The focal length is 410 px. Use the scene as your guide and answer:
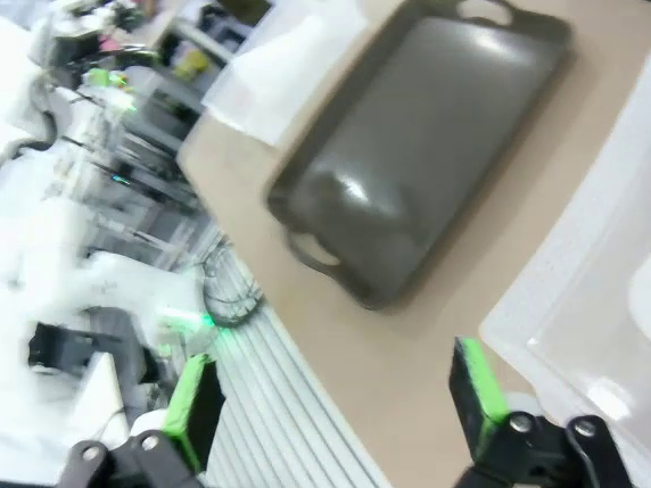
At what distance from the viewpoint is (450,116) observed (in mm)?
445

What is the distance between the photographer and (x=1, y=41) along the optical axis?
8.356 ft

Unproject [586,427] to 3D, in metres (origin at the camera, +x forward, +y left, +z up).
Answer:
(0.080, -0.064, -0.044)

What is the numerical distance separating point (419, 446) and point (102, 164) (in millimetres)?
2619

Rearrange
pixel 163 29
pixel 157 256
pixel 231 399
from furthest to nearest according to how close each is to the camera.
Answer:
pixel 157 256 → pixel 163 29 → pixel 231 399

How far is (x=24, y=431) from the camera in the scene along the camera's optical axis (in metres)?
1.733

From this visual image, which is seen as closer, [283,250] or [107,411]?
[283,250]

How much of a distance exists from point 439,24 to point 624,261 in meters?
0.405

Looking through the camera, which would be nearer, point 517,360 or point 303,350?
point 517,360

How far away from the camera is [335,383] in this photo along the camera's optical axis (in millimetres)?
431

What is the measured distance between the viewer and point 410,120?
1.588 feet

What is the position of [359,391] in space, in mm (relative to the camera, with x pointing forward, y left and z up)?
(407, -35, -153)

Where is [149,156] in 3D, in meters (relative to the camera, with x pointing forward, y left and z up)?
(2.515, 1.155, 0.585)

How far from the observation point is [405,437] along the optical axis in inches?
13.92

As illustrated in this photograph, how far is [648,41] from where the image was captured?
30.6 centimetres

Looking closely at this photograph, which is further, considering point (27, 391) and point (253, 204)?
point (27, 391)

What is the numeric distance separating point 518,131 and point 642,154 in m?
0.136

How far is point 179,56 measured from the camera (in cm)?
444.3

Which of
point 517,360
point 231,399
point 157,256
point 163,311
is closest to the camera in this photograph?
point 517,360

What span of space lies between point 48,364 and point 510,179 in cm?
236.5

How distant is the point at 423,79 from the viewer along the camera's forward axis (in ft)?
1.620

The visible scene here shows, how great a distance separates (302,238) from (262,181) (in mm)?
173

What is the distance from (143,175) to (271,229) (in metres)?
2.239
